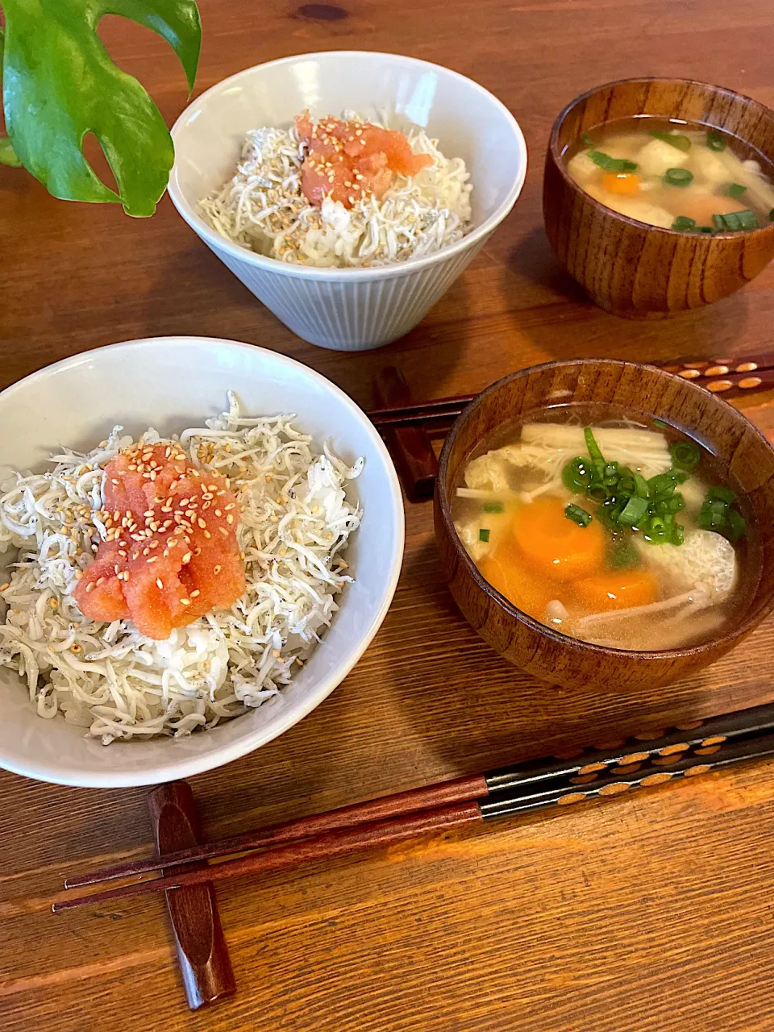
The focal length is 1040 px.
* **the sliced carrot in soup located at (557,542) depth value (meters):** 0.342
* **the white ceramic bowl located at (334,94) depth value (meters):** 0.468
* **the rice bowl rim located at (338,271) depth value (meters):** 0.362
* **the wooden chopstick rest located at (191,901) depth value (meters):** 0.306
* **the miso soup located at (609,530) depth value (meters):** 0.348
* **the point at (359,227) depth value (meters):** 0.417
